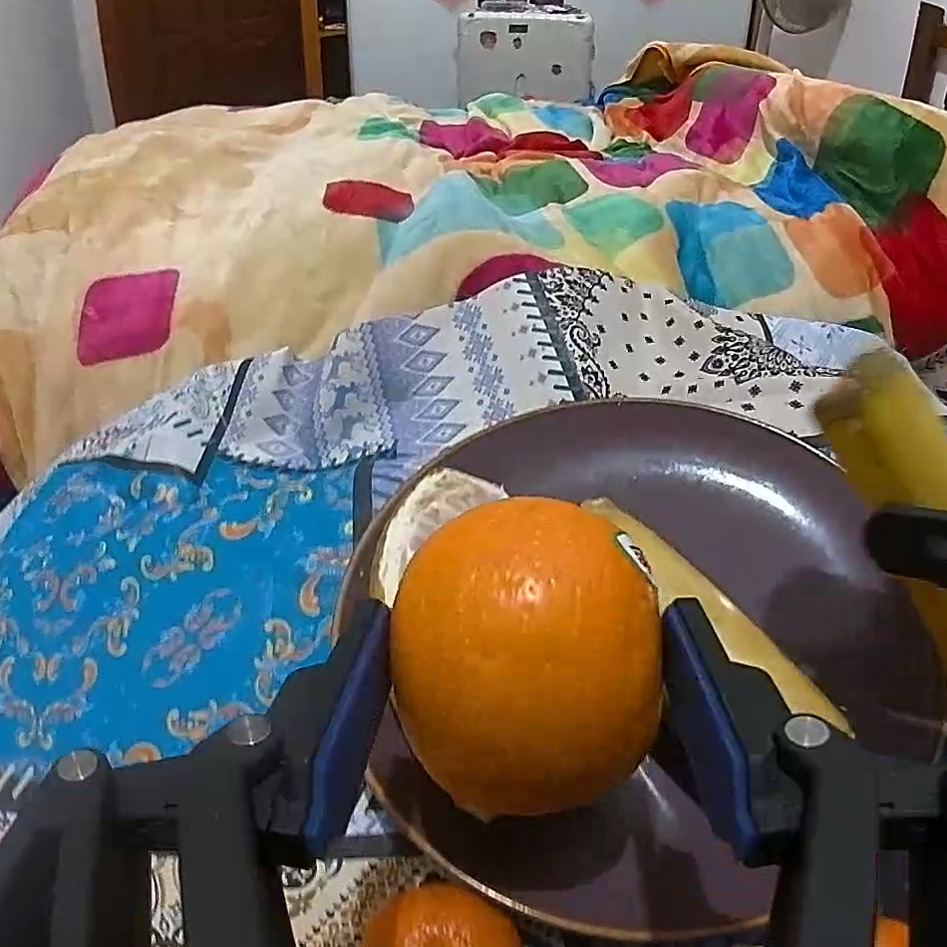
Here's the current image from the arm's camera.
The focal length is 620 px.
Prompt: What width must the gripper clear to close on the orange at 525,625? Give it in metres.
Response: around 0.047 m

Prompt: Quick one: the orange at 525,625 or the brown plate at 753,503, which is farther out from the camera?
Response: the brown plate

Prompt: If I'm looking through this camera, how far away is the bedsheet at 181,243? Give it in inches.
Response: around 17.2 in

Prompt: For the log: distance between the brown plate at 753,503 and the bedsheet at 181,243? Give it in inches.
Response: around 18.9 in

